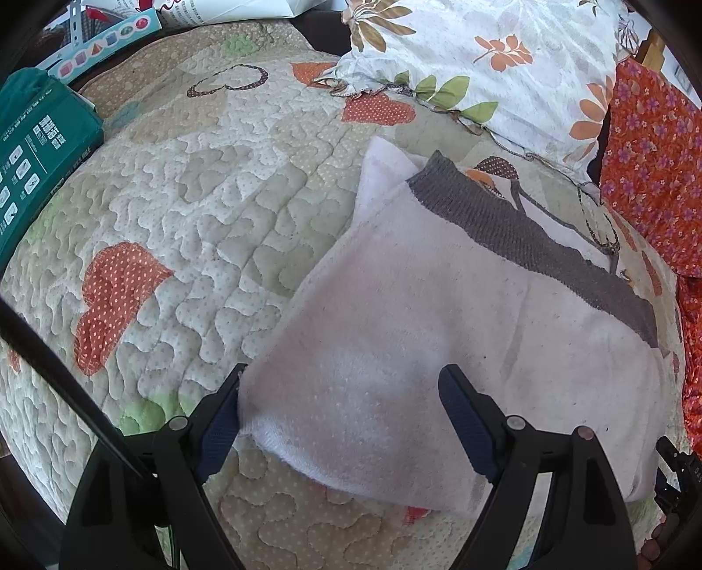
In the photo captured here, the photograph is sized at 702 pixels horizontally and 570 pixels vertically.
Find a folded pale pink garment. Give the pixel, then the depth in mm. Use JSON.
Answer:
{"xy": [439, 333], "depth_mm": 130}

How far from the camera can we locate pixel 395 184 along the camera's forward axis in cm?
17.8

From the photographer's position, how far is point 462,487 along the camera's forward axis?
0.315ft

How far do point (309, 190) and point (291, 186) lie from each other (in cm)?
1.4

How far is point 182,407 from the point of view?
0.110m

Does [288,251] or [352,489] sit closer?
[352,489]

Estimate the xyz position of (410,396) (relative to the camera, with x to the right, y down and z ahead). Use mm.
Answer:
(29, 47, 114)

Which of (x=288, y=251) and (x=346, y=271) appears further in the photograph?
(x=288, y=251)

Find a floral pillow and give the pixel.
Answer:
(505,57)

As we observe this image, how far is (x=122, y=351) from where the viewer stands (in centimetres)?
11.0

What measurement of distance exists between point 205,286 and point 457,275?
0.147 meters

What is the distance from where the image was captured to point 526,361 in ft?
0.418

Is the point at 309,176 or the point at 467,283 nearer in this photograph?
the point at 467,283

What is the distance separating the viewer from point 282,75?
0.261m

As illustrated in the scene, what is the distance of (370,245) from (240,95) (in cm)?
25.7

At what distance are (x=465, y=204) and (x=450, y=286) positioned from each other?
8.2 cm

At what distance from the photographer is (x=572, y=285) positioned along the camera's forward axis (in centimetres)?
15.9

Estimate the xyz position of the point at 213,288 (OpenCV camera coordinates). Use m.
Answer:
(-0.078, -0.003, 0.142)

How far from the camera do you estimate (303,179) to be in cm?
19.1
